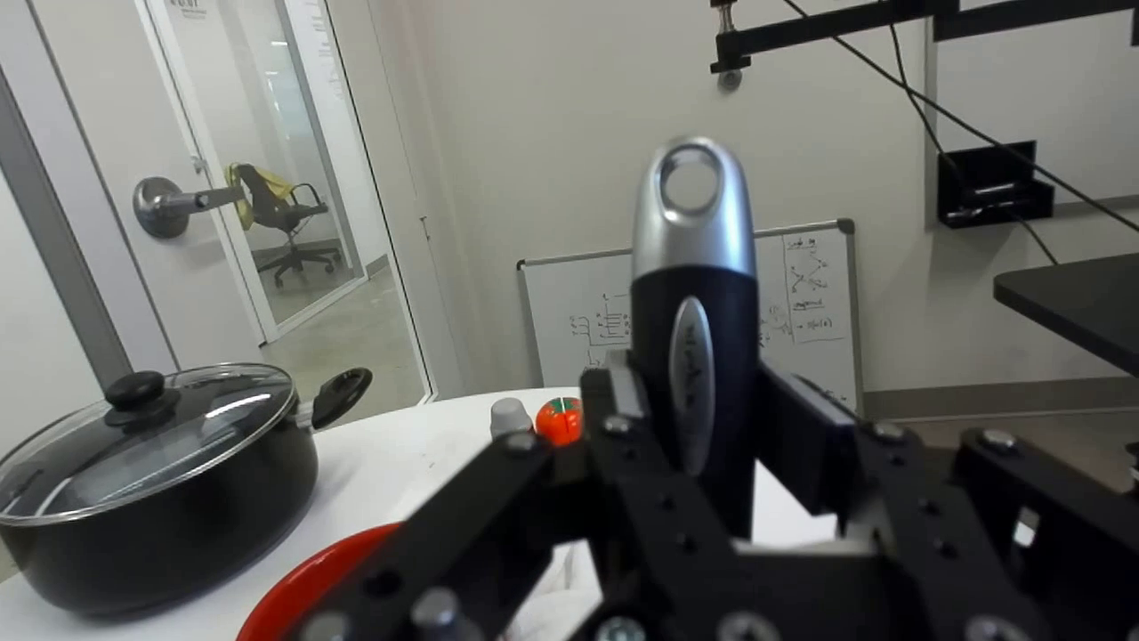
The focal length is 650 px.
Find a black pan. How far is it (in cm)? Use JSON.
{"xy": [178, 525], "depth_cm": 48.2}
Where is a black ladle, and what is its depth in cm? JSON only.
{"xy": [693, 356], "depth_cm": 14.9}
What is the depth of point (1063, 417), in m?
1.987
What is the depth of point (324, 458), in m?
0.709
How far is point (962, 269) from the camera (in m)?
1.871
